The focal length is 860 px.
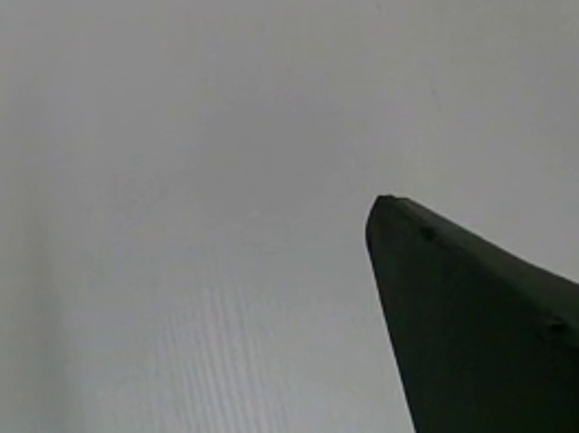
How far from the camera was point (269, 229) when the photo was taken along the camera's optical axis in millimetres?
406

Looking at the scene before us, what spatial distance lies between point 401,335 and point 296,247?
26.4 cm

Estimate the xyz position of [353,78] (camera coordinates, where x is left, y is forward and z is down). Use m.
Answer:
(-0.031, 0.430, -0.069)

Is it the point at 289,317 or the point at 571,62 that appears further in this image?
the point at 571,62

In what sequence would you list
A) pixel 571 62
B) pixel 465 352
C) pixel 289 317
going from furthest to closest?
pixel 571 62 > pixel 289 317 > pixel 465 352

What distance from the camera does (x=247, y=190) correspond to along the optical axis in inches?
15.98

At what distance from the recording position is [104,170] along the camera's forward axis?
1.276ft

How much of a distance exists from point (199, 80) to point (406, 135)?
0.10 meters

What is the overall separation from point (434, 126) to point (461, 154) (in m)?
0.02

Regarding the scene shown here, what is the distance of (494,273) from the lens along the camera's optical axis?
11.4 centimetres

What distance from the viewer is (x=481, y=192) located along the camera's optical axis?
43.8 cm

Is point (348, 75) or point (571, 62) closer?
point (348, 75)

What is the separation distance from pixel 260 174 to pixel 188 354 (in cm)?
8.9

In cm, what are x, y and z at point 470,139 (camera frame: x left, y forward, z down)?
(-8.7, 44.1, -3.9)

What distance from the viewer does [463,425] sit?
121 millimetres

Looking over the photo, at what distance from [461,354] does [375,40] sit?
33.4 cm

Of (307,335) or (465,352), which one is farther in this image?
(307,335)

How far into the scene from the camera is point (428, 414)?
13.4 cm

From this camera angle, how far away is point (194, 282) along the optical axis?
1.288ft

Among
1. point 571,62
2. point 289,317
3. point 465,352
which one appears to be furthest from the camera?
point 571,62

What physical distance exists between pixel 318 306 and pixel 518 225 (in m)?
0.11

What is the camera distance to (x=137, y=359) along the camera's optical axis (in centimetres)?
38.0

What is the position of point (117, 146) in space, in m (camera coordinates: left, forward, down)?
(0.079, 0.392, -0.032)
